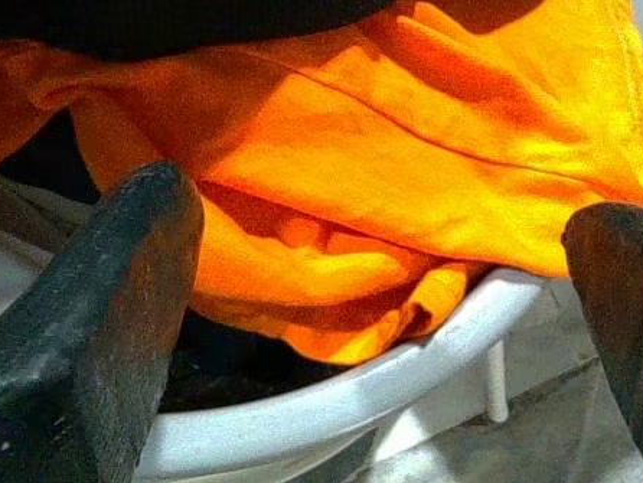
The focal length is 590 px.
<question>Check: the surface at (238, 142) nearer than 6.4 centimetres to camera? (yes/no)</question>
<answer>no</answer>
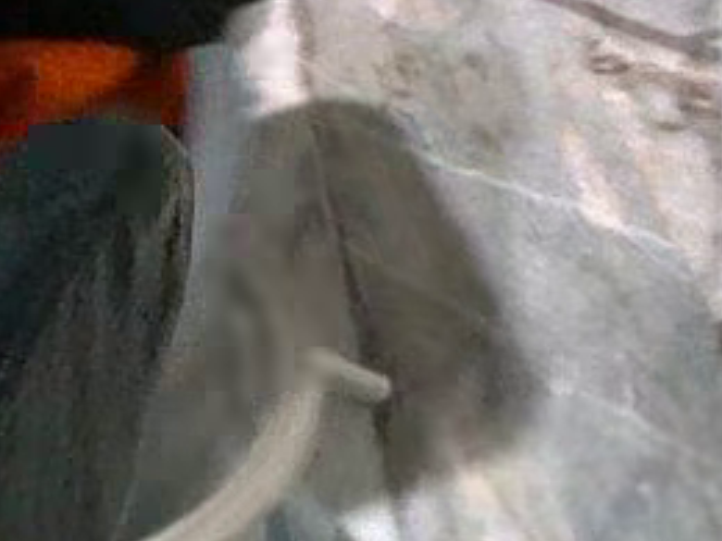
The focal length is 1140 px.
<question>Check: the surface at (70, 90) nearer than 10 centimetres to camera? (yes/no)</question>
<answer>no</answer>
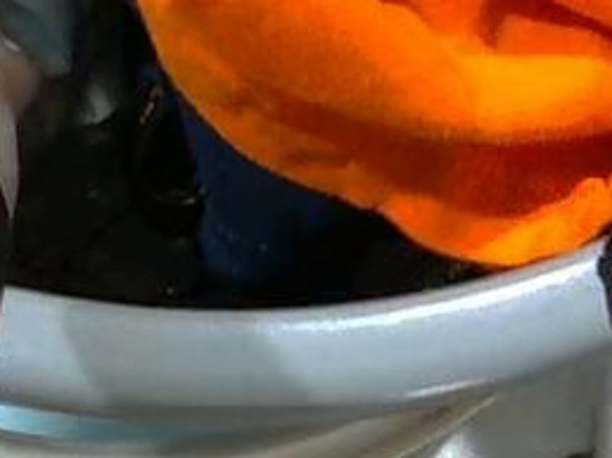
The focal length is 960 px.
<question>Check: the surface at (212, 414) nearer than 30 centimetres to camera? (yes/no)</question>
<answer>yes</answer>
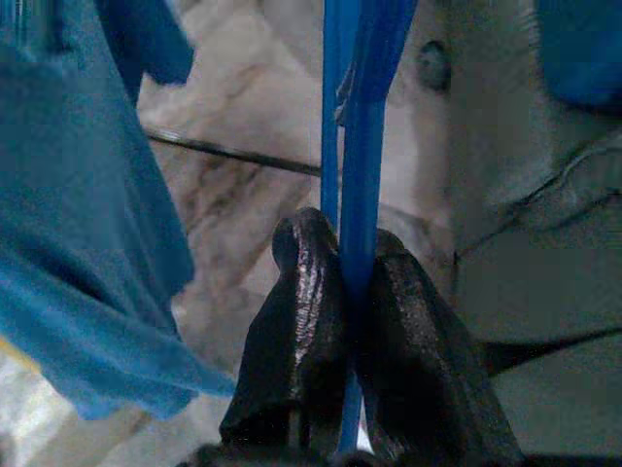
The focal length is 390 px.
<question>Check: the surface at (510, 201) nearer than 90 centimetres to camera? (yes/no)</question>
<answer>yes</answer>
